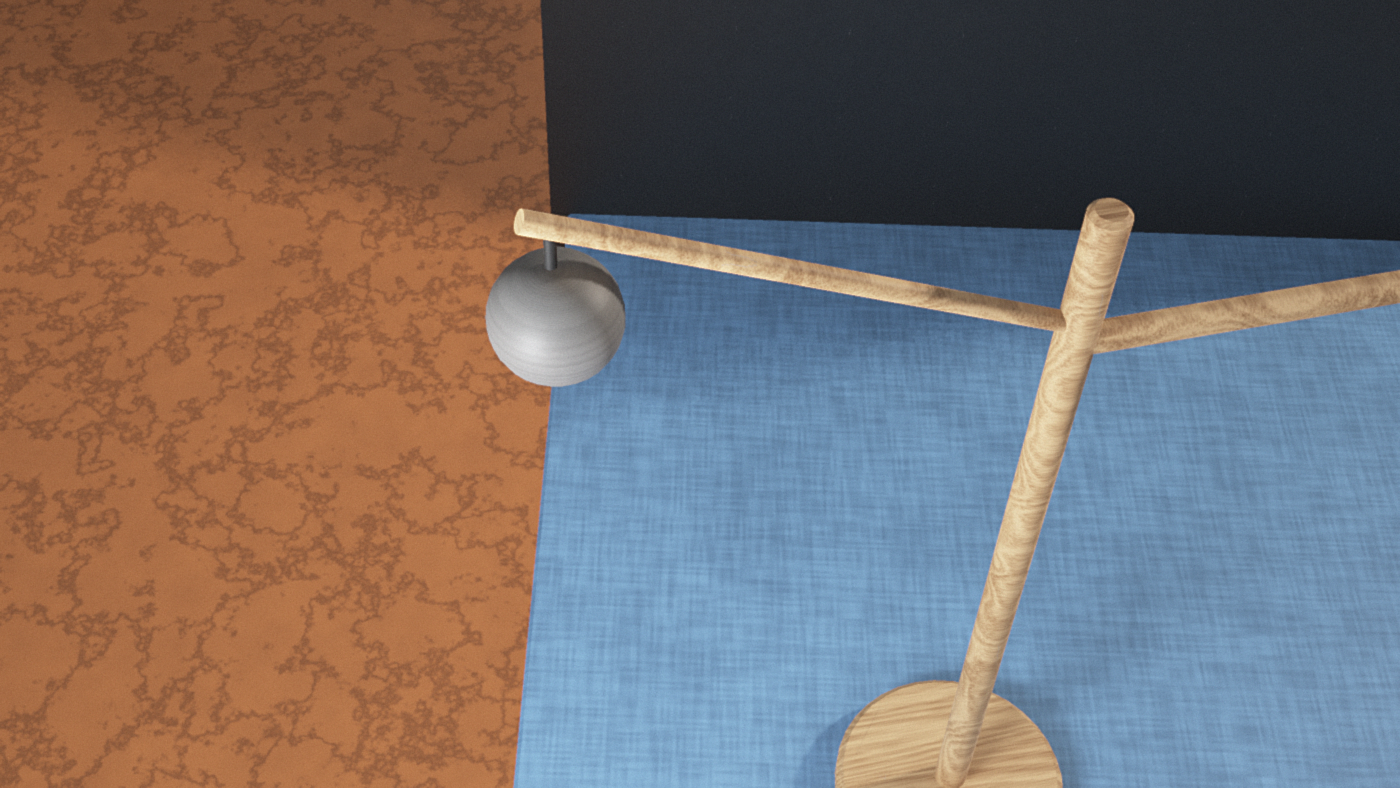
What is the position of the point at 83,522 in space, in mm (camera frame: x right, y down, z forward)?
(-681, 142, 1922)

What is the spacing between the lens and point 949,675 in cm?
82.8

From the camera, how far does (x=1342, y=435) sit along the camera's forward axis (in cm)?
93.3

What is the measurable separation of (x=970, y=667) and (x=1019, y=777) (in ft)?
0.340

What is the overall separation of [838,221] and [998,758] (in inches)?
14.36

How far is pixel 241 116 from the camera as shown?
7.778 feet

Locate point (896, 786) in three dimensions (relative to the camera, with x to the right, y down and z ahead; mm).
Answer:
(87, 174, 773)

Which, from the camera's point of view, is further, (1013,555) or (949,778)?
(949,778)

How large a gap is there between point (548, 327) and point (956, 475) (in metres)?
0.468

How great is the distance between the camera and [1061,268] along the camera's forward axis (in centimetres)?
100.9

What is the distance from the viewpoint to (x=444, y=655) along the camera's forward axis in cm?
182.4

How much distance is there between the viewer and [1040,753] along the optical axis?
0.786 m

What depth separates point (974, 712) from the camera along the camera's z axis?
2.371 ft

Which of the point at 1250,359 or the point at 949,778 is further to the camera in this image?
the point at 1250,359

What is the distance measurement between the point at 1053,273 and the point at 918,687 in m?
0.304

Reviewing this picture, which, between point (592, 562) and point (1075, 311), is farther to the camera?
point (592, 562)

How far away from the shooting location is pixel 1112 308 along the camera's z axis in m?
0.989
